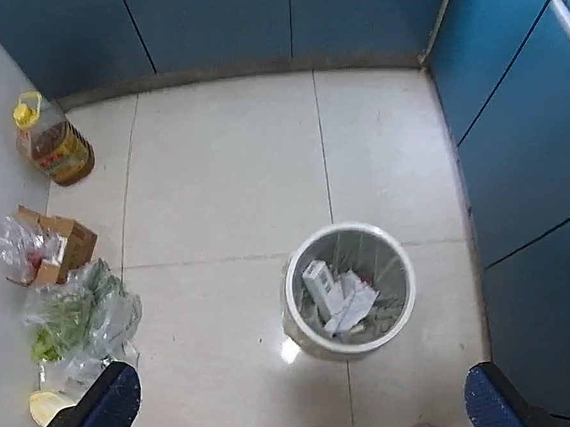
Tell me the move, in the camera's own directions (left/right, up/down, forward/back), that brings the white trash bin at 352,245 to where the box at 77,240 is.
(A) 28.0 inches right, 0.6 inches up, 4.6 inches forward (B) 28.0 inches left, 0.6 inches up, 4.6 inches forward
B
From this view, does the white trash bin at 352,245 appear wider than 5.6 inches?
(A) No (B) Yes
B
